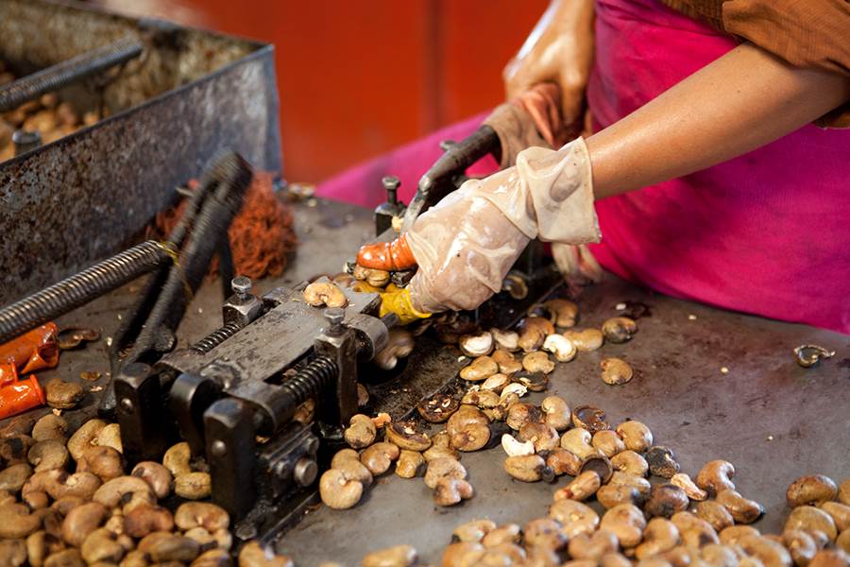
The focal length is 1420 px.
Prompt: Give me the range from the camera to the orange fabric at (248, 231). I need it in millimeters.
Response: ~1158mm.

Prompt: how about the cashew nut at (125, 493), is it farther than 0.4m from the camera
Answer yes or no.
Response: Yes.

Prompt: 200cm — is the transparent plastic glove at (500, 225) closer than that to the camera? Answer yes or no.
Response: Yes.

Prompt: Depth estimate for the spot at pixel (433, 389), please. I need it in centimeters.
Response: ~100.1cm.

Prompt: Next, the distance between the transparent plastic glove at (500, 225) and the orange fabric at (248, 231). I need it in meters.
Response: ~0.271m.

